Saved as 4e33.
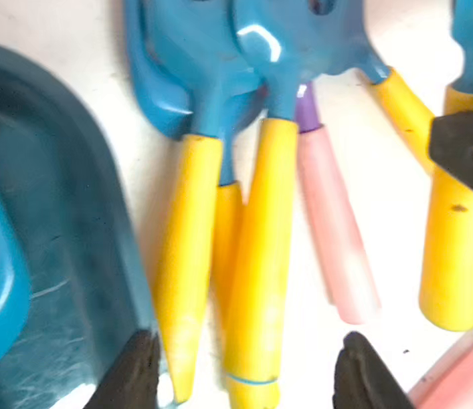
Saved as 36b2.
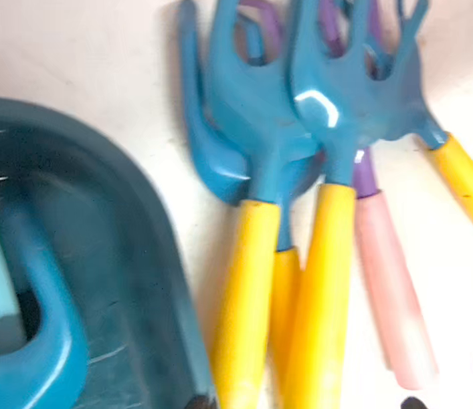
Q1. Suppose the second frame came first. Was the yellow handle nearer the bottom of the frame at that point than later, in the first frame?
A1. yes

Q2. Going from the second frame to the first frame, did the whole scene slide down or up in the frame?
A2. up

